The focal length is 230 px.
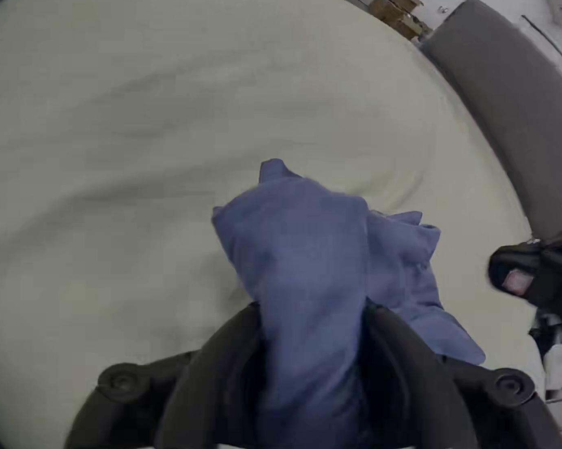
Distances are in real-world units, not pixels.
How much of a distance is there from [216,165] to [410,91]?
20.43 inches

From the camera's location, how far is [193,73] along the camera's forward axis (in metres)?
0.217

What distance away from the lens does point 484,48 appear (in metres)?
0.547

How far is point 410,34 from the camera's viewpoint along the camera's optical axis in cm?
323.5

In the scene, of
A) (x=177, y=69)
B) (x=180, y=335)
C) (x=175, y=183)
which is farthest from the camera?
(x=177, y=69)

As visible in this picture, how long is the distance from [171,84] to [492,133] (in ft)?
3.689

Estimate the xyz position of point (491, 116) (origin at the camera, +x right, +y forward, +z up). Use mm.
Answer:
(891, 622, 449)

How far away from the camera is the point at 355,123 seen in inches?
11.18

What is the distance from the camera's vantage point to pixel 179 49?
223 mm

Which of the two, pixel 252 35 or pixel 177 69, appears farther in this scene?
pixel 252 35

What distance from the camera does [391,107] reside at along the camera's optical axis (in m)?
0.353

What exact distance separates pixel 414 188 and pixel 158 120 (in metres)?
0.319

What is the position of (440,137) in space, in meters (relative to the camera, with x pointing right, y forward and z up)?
(0.347, 0.397, 0.188)

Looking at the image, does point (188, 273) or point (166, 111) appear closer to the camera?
point (188, 273)

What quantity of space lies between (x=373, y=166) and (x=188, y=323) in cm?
25.4

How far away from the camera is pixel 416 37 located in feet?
11.006

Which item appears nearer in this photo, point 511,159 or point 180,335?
point 180,335

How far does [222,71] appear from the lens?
23.3 centimetres

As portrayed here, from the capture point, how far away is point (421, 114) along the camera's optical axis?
40.3 centimetres

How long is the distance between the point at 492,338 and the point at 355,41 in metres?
0.731

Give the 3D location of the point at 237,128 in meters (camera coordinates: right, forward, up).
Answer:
(-0.045, 0.212, 0.092)

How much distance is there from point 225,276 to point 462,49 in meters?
1.372

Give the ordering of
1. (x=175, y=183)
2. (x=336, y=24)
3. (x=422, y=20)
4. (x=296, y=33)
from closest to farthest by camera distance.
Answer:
1. (x=175, y=183)
2. (x=296, y=33)
3. (x=336, y=24)
4. (x=422, y=20)
